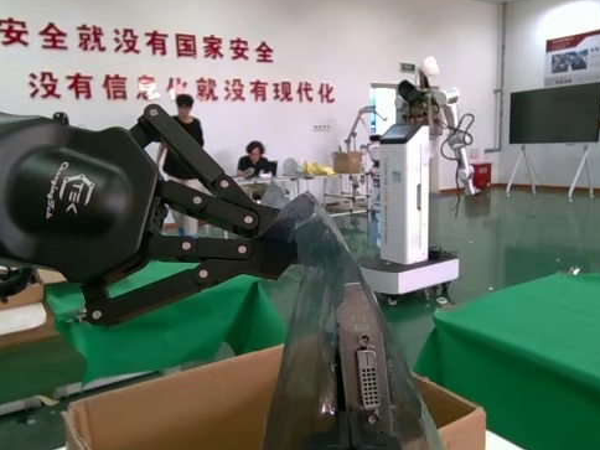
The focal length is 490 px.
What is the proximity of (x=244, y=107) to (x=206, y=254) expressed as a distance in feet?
20.106

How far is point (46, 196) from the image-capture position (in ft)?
0.730

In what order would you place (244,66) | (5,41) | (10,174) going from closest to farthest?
(10,174) → (5,41) → (244,66)

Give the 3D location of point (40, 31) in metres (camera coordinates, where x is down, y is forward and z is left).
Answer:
(-2.014, 5.224, 2.706)

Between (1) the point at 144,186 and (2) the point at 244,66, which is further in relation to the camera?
(2) the point at 244,66

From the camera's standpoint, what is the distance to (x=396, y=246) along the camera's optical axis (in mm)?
3246

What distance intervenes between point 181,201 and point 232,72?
6150 mm

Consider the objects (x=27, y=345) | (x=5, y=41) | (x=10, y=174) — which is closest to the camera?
(x=10, y=174)

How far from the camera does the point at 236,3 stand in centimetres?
598.8

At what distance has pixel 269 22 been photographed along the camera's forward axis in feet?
20.235

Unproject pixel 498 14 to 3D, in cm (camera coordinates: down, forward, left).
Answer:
(-334.0, 766.9, -315.5)

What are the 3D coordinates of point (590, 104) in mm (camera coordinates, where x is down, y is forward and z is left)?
(-1539, 6083, -3716)

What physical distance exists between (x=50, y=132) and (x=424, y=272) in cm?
309.8

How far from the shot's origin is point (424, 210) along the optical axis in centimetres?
323.0

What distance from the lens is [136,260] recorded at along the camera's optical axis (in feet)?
0.786

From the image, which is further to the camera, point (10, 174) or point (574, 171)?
point (574, 171)

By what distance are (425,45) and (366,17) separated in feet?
3.459

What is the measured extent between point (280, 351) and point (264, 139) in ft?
19.266

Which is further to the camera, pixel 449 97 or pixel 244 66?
pixel 244 66

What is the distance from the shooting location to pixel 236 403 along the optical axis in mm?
530

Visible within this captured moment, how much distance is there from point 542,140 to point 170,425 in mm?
7216

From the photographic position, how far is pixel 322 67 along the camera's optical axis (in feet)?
21.361

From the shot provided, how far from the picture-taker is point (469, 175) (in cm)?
327.5
